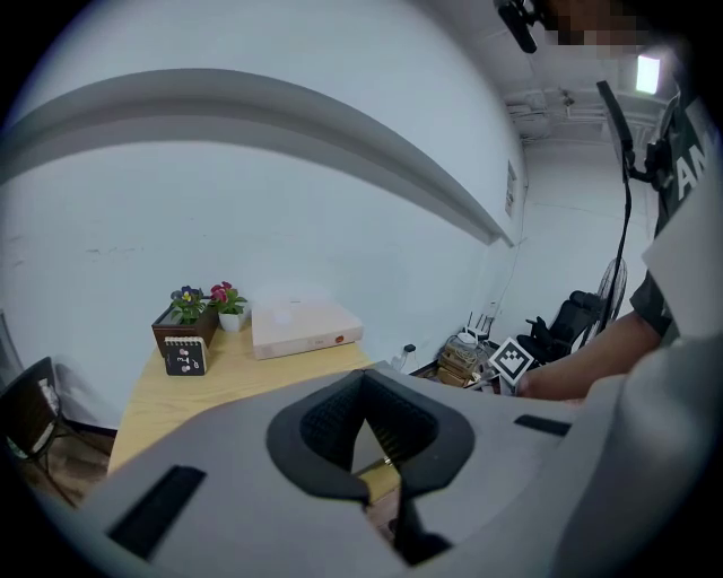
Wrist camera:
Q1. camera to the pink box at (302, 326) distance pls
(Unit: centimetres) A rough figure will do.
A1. 47

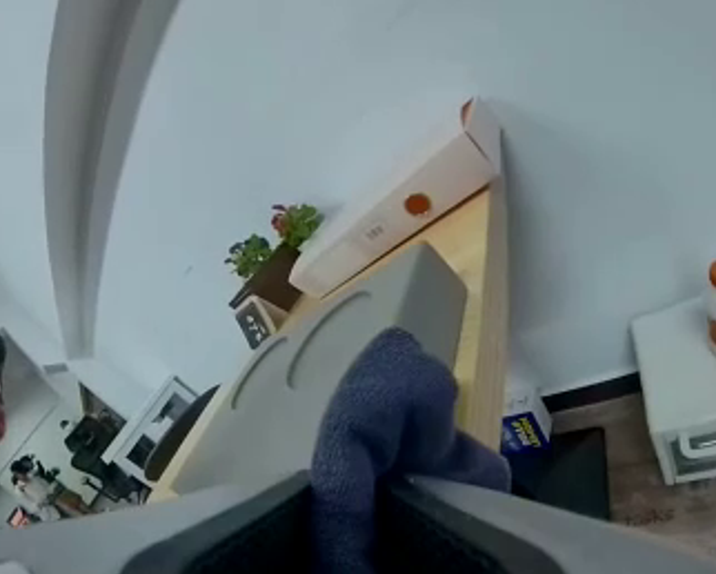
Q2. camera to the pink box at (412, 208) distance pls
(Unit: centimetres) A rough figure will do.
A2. 36

